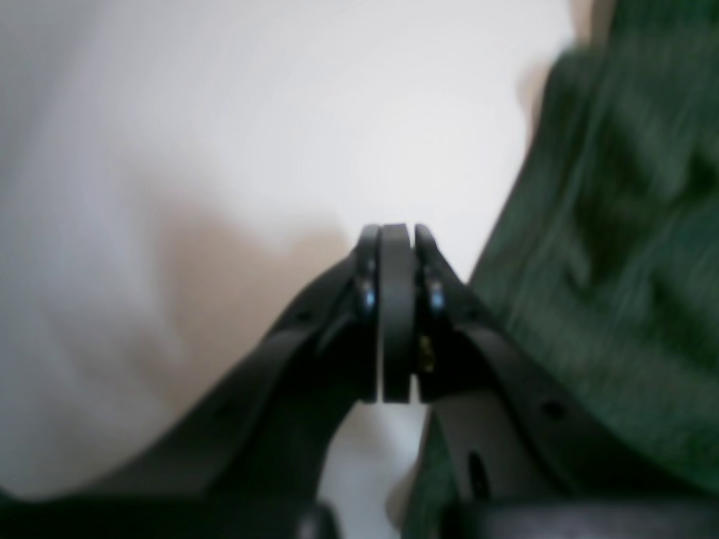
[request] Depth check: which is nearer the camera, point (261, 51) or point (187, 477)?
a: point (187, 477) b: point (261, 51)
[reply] a: point (187, 477)
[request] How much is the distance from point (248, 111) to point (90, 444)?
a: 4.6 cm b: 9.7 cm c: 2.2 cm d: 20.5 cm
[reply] d: 20.5 cm
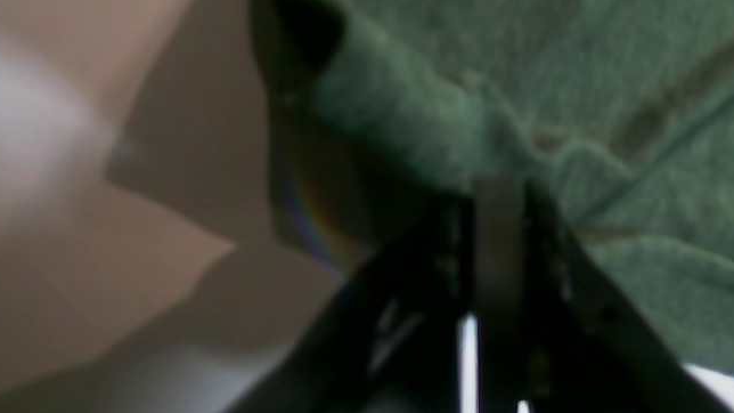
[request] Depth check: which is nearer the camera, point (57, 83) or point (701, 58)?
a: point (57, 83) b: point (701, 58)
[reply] a: point (57, 83)
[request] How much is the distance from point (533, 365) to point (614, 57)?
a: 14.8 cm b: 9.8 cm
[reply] b: 9.8 cm
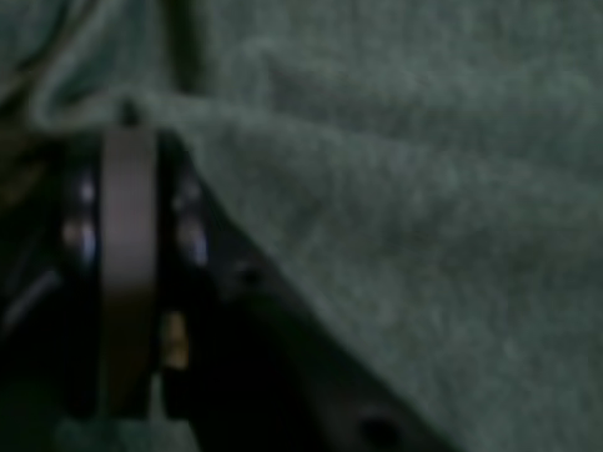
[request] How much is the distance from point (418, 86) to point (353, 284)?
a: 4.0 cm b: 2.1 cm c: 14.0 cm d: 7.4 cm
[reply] a: 4.0 cm
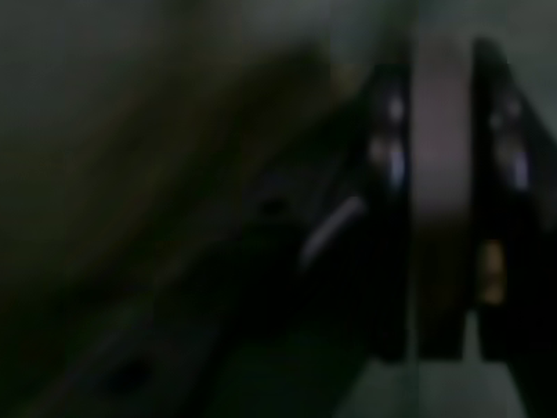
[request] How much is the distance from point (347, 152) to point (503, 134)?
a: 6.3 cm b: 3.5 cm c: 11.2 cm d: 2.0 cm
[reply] d: 2.0 cm
